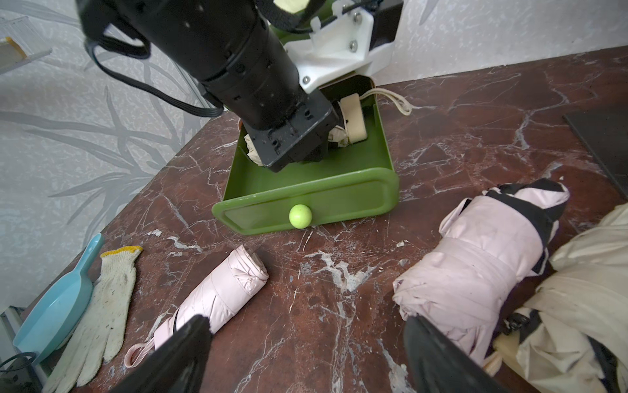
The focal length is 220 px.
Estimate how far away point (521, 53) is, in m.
0.429
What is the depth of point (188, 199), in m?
0.517
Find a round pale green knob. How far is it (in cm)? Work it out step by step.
Pixel: (299, 216)
Edges: (300, 204), (300, 228)
Size in the image = 228 - 204 = 24 px
Physical size ≈ 2.5 cm
Distance from the camera = focal length × physical size / size in the image = 220 × 2.5 / 24 = 22.9 cm
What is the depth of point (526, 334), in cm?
15.9
